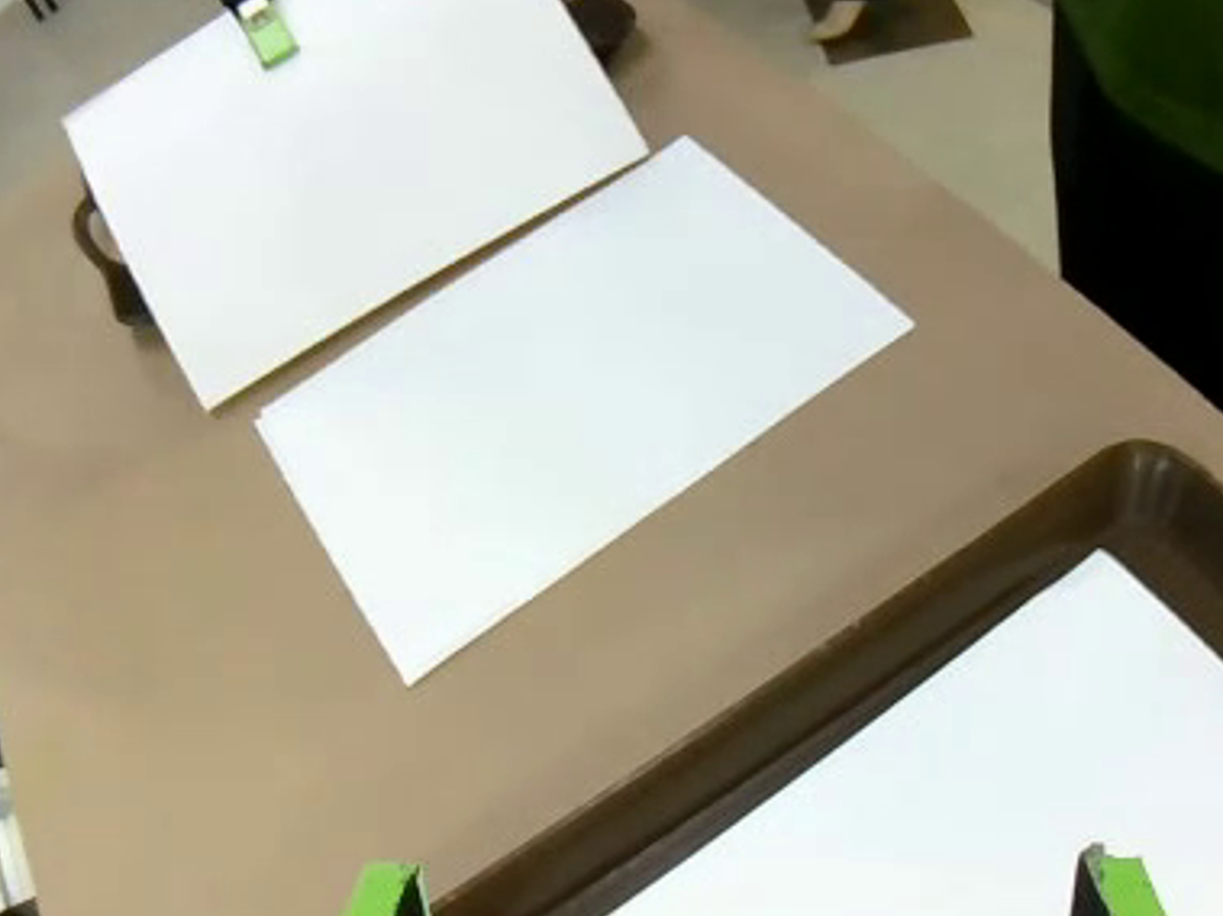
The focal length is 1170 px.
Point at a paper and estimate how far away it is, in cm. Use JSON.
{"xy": [275, 204], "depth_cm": 61.8}
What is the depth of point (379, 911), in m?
0.124
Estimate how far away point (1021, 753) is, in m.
0.432
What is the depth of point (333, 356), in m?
0.630
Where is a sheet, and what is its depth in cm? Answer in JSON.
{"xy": [598, 366], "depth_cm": 58.6}
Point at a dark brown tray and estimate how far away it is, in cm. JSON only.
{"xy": [1143, 504], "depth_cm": 46.8}
